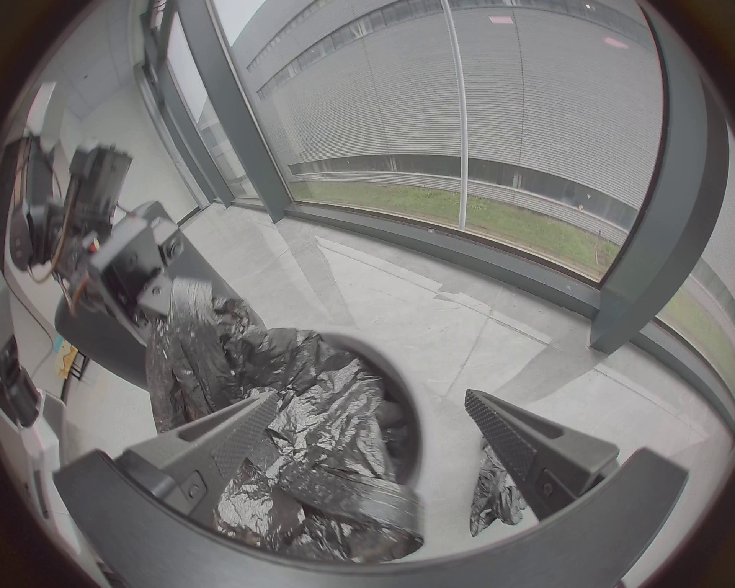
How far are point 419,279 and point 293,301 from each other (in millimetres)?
361

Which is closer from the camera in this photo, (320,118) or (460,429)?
(460,429)

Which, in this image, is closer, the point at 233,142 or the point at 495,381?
the point at 495,381

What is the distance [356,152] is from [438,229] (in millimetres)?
355

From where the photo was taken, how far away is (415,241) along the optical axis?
54.4 cm

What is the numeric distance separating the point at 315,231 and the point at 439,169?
538mm

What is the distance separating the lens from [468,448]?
0.856 feet

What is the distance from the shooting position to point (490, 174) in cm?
35.7

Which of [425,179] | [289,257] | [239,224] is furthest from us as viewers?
[239,224]

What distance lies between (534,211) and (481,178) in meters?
0.143

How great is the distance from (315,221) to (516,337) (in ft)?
2.784

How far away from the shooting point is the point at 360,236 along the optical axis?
67.7cm

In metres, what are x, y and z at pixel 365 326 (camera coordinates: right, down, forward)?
(-0.004, 0.074, 0.453)

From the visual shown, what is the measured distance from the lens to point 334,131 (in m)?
0.518

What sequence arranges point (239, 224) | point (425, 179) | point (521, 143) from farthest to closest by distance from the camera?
point (239, 224) → point (425, 179) → point (521, 143)

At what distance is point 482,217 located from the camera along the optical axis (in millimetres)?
443

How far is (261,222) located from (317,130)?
0.719 metres

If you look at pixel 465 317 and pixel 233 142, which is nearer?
pixel 465 317

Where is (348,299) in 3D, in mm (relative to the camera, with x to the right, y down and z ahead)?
(-49, 13, 514)

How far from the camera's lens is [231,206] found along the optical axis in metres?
1.688

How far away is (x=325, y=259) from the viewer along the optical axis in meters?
0.643

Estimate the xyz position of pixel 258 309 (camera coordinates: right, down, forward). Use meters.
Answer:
(-0.348, 0.048, 0.585)

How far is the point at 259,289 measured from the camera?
64.2cm
